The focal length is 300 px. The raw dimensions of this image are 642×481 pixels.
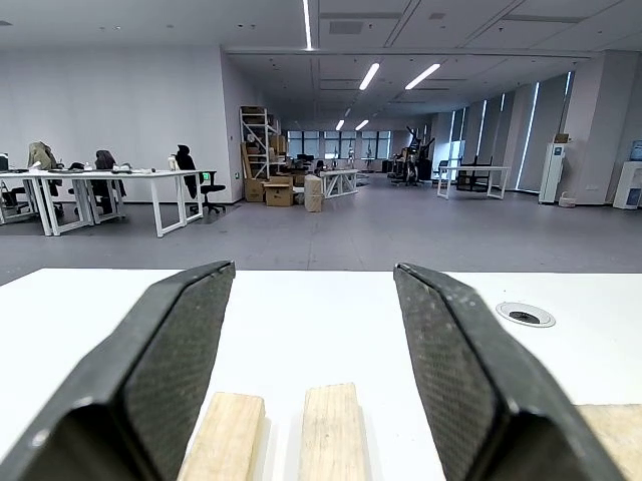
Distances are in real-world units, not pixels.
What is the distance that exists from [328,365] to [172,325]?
22.4 cm

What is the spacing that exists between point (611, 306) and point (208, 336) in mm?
496

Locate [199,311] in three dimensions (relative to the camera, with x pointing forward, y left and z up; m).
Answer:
(0.076, 0.030, -0.014)

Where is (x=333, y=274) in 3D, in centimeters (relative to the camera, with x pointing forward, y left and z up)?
(46.4, -1.9, -2.7)

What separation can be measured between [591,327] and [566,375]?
116 mm

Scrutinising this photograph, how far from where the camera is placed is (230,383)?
0.247m

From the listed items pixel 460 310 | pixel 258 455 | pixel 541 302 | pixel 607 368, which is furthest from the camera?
pixel 541 302

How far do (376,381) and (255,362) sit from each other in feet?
0.350

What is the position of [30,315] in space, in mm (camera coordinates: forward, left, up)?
(344, 331, -67)

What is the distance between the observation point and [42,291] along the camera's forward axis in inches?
15.93

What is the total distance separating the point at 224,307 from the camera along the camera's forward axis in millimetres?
92

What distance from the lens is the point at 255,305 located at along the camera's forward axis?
1.218ft

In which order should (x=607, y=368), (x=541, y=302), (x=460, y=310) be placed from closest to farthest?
1. (x=460, y=310)
2. (x=607, y=368)
3. (x=541, y=302)

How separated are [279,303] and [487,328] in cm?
33.0

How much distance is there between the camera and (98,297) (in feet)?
1.279

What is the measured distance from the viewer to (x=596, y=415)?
0.184m

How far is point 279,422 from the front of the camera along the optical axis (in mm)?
211

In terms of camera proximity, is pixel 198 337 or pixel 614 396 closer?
pixel 198 337

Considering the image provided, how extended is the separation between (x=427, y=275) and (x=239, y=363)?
23.3cm

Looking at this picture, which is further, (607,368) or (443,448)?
(607,368)

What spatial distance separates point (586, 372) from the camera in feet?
0.867

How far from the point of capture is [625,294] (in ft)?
1.346
